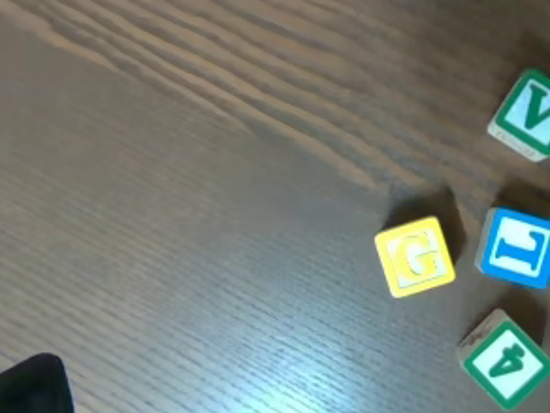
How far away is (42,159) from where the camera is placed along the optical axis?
0.345m

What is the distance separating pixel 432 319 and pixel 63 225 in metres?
0.199

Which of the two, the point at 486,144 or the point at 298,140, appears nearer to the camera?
the point at 486,144

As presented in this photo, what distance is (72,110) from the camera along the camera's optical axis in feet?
1.120

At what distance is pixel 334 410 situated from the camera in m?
0.309

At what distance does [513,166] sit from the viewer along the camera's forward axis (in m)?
0.289

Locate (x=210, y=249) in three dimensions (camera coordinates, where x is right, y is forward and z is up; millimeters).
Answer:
(-32, 324, -22)

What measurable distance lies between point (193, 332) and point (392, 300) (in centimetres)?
10.4

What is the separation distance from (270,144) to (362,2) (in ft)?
0.284

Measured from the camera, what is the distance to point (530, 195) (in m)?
0.287

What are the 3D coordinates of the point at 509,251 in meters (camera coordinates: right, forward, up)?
(0.104, 0.261, -0.020)

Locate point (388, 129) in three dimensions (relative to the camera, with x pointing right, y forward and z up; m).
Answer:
(0.058, 0.303, 0.039)

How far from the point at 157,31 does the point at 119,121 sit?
52 mm

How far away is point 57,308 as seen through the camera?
0.343 meters

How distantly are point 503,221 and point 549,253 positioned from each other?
0.079 feet

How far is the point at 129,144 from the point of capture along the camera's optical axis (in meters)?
0.334

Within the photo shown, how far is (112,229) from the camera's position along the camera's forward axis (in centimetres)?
33.6

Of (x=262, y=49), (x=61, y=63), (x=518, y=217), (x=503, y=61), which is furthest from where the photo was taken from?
(x=61, y=63)

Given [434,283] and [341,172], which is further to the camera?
[341,172]

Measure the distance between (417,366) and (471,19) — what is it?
175 millimetres

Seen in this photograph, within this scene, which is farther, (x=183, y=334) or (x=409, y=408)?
(x=183, y=334)

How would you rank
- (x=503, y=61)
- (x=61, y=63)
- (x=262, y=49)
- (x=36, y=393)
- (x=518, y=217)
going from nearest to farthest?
1. (x=36, y=393)
2. (x=518, y=217)
3. (x=503, y=61)
4. (x=262, y=49)
5. (x=61, y=63)

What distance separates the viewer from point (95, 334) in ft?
1.108
